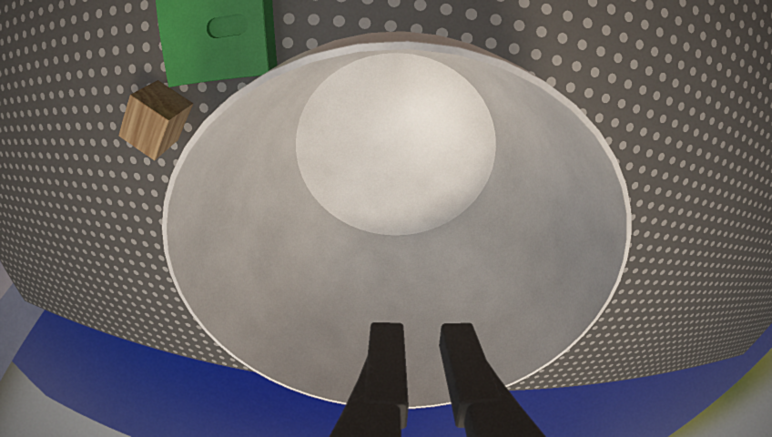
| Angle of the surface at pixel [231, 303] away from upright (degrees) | 2 |
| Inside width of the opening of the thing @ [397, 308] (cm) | 16.4 |
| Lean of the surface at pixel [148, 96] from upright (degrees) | 0 |
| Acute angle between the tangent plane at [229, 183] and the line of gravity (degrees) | 7 |
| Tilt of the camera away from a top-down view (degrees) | 35 |
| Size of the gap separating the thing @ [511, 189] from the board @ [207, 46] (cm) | 1.9 |
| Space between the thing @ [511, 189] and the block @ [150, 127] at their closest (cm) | 6.1 |
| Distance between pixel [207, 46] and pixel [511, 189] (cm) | 19.5 |
